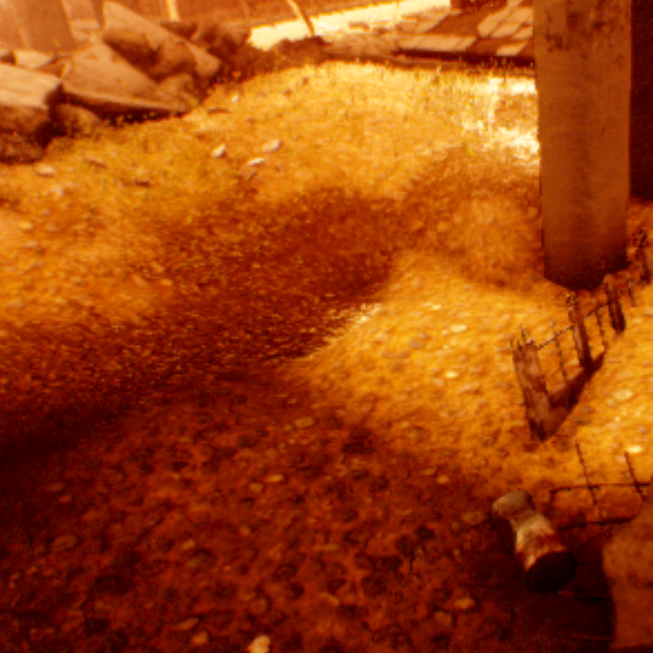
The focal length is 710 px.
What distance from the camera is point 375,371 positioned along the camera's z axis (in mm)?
11750

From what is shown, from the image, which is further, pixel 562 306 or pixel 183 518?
pixel 562 306

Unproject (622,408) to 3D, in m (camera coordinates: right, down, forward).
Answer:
(4.27, 1.19, 9.64)

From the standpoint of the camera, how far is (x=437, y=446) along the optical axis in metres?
9.78

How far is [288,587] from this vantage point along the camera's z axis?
770 centimetres

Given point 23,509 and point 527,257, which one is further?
point 527,257

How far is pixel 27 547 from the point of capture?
9.02 m

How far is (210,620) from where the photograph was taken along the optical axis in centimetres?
750

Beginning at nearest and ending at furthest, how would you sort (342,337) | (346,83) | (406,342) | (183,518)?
(183,518)
(406,342)
(342,337)
(346,83)

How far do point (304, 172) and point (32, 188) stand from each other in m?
5.11

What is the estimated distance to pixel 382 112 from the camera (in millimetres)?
17809

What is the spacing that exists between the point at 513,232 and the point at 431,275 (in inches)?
81.8

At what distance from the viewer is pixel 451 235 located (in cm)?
1496

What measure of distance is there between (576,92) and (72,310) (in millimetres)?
8882

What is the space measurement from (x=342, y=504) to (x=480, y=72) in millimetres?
18195

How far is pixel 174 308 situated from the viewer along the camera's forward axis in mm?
13261

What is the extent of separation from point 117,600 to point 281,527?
1.82m

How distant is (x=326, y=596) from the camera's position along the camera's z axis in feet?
24.6

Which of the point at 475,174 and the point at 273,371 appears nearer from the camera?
the point at 273,371

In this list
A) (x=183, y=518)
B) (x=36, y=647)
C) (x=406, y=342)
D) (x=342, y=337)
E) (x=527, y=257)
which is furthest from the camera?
(x=527, y=257)

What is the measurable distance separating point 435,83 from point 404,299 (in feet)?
32.8

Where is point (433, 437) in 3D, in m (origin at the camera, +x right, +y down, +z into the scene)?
(1.57, 1.57, 10.00)

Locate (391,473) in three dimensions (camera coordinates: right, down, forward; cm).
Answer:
(91, 192, 938)
